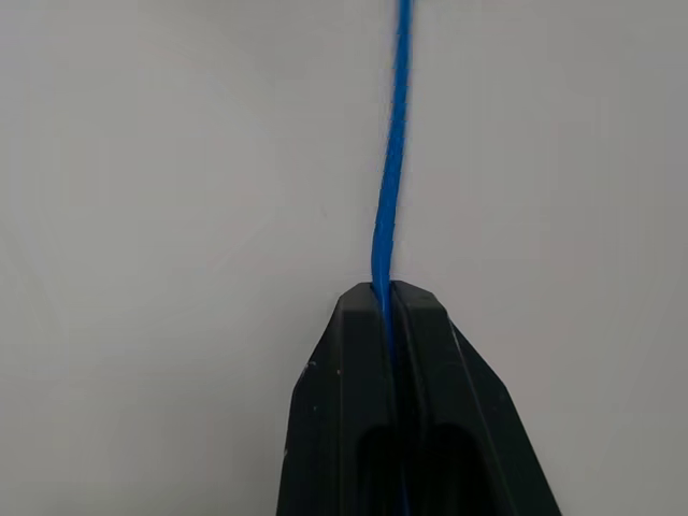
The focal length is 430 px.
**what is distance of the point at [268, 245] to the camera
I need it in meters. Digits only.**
0.115

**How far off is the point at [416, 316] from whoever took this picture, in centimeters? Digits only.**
7.4

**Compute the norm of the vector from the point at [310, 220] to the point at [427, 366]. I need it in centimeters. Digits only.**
6.3

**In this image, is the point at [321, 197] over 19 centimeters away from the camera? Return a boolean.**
false

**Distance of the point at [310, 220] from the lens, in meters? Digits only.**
0.118

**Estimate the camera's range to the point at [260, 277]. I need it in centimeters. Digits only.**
11.1

